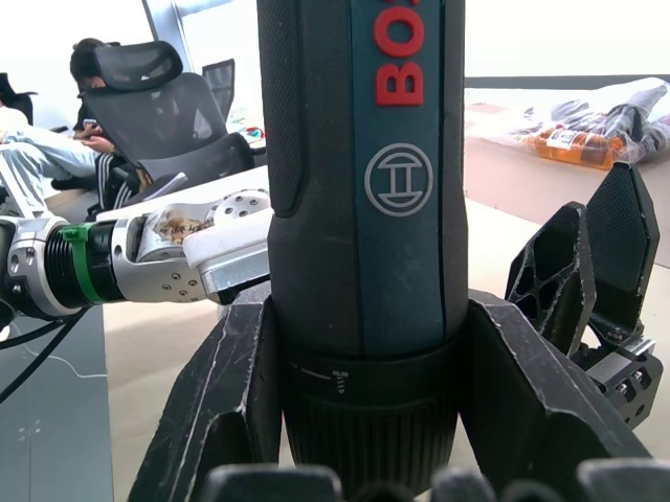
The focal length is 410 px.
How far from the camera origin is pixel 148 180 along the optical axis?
1418mm

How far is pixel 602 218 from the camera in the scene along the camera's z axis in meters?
0.160

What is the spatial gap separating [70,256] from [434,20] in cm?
27.6

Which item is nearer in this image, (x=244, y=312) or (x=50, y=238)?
(x=244, y=312)

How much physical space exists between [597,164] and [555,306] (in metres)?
0.463

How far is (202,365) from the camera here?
0.063 metres

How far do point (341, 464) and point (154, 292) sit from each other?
0.746ft

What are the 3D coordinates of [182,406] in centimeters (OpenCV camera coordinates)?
(-2.2, 2.3, 5.9)

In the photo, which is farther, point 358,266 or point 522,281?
point 522,281

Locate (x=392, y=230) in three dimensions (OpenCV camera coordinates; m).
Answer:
(0.009, -0.003, 0.065)

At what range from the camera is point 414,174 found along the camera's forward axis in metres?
0.065

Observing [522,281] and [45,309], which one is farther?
[45,309]

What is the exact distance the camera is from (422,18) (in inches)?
2.42

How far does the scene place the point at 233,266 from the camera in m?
0.167

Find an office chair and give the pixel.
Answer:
[158, 98]

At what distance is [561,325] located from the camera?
0.118 meters

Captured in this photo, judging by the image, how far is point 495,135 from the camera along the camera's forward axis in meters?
0.633

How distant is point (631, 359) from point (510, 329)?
0.145m
